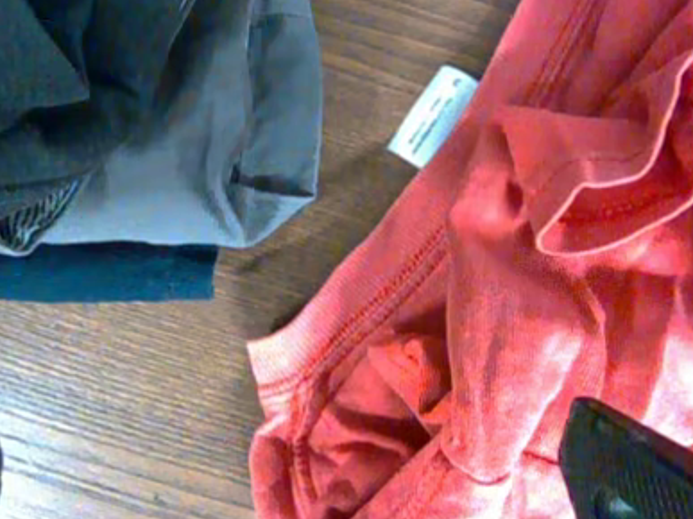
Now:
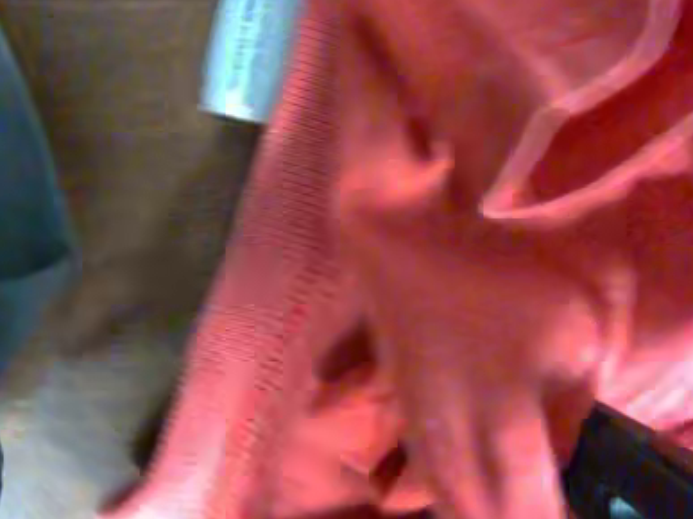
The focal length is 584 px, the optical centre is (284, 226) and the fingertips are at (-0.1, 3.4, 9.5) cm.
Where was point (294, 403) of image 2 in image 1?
[377, 328]
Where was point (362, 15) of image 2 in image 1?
[499, 122]
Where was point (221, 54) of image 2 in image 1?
[410, 124]
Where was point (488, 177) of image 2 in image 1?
[543, 223]
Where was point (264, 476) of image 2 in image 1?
[341, 365]
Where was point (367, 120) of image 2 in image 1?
[484, 176]
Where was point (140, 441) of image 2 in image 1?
[280, 319]
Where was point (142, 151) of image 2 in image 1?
[351, 162]
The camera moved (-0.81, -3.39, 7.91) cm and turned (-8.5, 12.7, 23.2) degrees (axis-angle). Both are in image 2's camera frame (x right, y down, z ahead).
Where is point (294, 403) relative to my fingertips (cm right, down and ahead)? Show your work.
Match in image 1: (377, 328)
Lens distortion: small
Without the rotation = (377, 328) rotated by (8.5, -12.7, -23.2) degrees = (264, 223)
Disparity in y = 223 - 403 = -180 px
Pixels from centre = 223 - 226 = -3 px
Depth = (focal length × move down - pixels from centre × move ahead) / disparity = (584 × (-3.39) - (-3) × 7.91) / (-180) = (-1979.76 - (-23.73)) / (-180) = -1956.03 / (-180) = 10.9 cm
Right of the camera = (x - centre x) × depth / focal length = (294 - 284) × 10.9 / 584 = 0.2 cm
Down from the camera = (y - centre y) × depth / focal length = (403 - 226) × 10.9 / 584 = 3.3 cm
Offset = (right, down, depth) - fingertips = (0.2, 3.3, 10.9) - (-0.1, 3.4, 9.5) = (0.3, -0.1, 1.4) cm
Between the fingers? maybe
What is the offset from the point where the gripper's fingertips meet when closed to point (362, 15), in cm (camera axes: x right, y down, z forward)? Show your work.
Match in image 1: (499, 122)
Lens distortion: small
Without the rotation = (499, 122) rotated by (8.5, -12.7, -23.2) degrees = (296, -13)
Disparity in x = 296 - 362 = -66 px
Pixels from centre = 296 - 284 = 12 px
Depth = (focal length × move right - pixels from centre × move ahead) / disparity = (584 × (-0.81) - 12 × 7.91) / (-66) = (-473.04 - 94.92) / (-66) = -567.96 / (-66) = 8.6 cm
Right of the camera = (x - centre x) × depth / focal length = (362 - 284) × 8.6 / 584 = 1.1 cm
Down from the camera = (y - centre y) × depth / focal length = (15 - 226) × 8.6 / 584 = -3.1 cm
Offset = (right, down, depth) - fingertips = (1.1, -3.1, 8.6) - (-0.1, 3.4, 9.5) = (1.2, -6.5, -0.9) cm
Between the fingers? no
